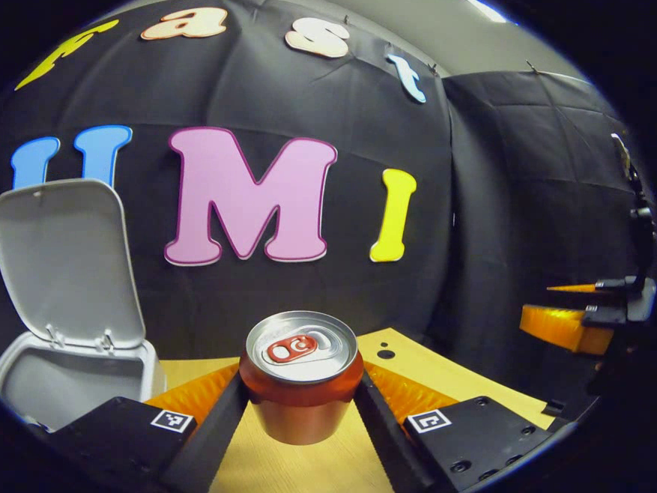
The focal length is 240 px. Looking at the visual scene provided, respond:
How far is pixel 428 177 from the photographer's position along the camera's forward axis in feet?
2.28

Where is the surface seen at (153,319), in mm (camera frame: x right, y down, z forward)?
(-393, 186, 411)

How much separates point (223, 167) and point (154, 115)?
0.20m

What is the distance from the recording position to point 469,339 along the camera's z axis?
809mm

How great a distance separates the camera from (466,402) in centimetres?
6.4

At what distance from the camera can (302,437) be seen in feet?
0.33

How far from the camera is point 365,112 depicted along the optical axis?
1.706 ft

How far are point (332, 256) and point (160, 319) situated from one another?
1.486ft

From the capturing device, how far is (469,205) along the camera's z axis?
0.80 metres

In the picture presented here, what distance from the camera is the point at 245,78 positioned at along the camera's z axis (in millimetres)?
361

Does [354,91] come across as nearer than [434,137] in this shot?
Yes

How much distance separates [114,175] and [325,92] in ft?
1.64

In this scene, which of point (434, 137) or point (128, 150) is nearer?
point (128, 150)

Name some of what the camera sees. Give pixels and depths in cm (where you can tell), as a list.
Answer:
- grey bin (74, 372)
- red pop can (301, 346): 10.3 cm
- wooden table (303, 481)

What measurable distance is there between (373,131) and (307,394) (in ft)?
2.08

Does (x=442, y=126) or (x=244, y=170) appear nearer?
(x=244, y=170)

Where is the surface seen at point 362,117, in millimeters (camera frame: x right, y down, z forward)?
(96, -370, 522)

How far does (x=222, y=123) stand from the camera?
0.38 metres
